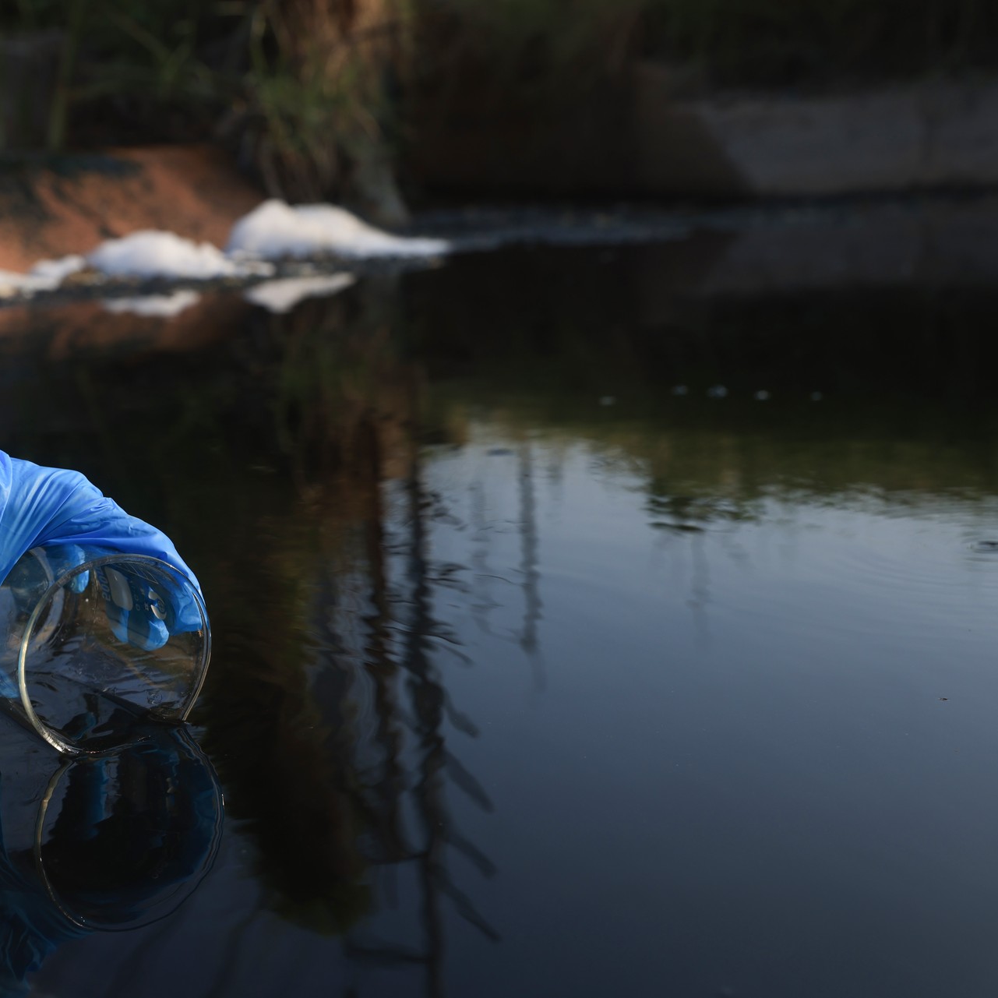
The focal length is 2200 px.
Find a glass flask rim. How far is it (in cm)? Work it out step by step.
Location: (60, 588)
Endpoints: (29, 721), (185, 570)
Apparent span = √((185 - 29)² + (721 - 570)²) = 217 px
Real span ≈ 9.8 cm
Distance from the camera = focal length · real span / apparent span = 2200 · 9.8 / 217 = 99.4 cm
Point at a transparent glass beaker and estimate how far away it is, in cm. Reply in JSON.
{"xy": [96, 643], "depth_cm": 102.9}
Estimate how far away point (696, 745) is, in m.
0.97
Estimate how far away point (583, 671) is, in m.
1.05
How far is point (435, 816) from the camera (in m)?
0.93
